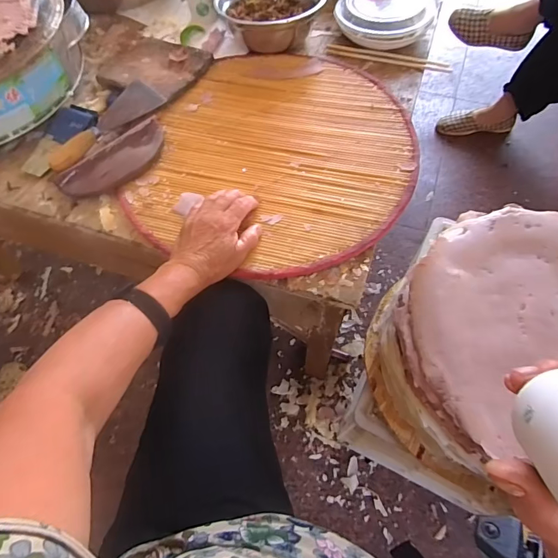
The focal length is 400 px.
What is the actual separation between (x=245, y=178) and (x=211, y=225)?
12.3cm

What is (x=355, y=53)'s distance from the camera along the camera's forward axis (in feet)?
2.292

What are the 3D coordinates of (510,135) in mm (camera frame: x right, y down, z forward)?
(703, -434, 1200)

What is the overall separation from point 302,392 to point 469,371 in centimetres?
47.5

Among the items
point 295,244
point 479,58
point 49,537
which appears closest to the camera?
point 49,537

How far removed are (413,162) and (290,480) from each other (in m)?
0.650

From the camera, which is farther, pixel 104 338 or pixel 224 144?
pixel 224 144

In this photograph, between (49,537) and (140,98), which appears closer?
(49,537)

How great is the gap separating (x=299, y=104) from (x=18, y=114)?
0.416m

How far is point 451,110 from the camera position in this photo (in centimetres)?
125.9

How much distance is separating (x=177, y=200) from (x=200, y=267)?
14.0 cm

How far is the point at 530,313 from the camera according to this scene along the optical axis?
1.615ft

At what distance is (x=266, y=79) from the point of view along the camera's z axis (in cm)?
66.2

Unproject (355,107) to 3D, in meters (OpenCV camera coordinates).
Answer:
(0.119, -0.269, 0.619)

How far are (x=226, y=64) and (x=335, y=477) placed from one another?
817 mm

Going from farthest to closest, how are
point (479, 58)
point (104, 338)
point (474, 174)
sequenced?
point (479, 58), point (474, 174), point (104, 338)

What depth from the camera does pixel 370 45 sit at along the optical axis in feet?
2.206

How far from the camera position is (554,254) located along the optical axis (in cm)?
53.2

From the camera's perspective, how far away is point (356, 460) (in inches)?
32.32

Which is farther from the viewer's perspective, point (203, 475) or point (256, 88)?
point (256, 88)

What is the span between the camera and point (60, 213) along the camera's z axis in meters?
0.559

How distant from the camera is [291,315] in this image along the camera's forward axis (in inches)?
23.79

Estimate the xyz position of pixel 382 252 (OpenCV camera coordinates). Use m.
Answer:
(0.273, -0.071, 1.041)
